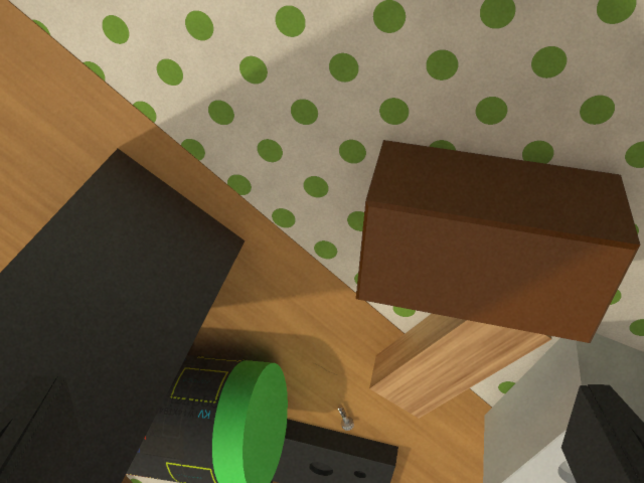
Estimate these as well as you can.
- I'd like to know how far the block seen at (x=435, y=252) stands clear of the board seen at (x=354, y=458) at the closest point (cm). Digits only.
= 15
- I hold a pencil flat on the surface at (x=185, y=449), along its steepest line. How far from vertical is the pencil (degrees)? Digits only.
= 59
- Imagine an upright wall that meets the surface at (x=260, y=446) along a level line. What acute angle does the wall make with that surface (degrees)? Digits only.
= 0
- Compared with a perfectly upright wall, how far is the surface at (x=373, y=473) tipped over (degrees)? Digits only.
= 90
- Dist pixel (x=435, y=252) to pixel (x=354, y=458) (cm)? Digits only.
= 19
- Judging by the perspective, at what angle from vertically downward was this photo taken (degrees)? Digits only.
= 42
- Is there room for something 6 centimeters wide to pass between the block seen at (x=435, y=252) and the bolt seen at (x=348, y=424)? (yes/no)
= yes
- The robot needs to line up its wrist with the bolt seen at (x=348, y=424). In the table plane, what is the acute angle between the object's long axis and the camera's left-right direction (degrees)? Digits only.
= 72
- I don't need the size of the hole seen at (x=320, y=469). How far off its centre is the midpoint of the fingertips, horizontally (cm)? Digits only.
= 23
